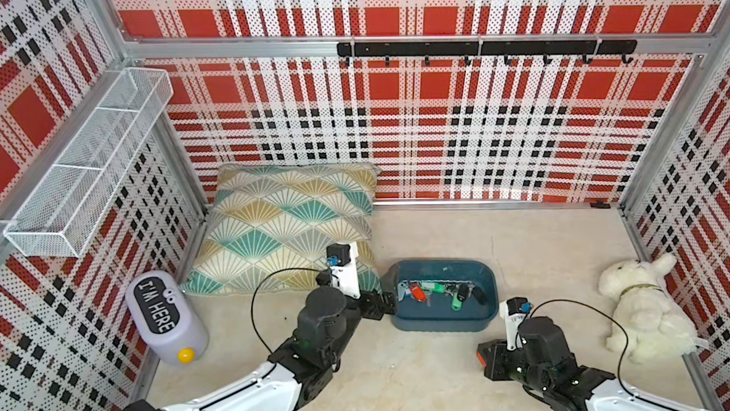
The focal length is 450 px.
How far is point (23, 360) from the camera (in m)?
0.683
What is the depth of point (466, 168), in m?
1.220
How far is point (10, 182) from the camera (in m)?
0.667
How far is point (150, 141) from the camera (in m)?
1.052
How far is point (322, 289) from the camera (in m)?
0.651
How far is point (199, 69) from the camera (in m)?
0.971
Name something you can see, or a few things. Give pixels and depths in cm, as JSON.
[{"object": "black hook rail", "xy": [586, 48], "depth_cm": 93.4}, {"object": "white wire mesh shelf", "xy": [60, 212], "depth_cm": 70.3}]
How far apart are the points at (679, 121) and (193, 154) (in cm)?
117.9
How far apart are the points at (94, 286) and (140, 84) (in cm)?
42.2
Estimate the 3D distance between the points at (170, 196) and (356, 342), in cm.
62.0
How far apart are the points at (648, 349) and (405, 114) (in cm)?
73.8
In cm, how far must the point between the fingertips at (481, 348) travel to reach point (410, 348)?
15.9
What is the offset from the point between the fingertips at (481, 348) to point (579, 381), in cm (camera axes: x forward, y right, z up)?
-23.6, 9.8, 0.4
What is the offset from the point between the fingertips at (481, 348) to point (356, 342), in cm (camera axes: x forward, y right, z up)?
8.1, -25.4, -0.5
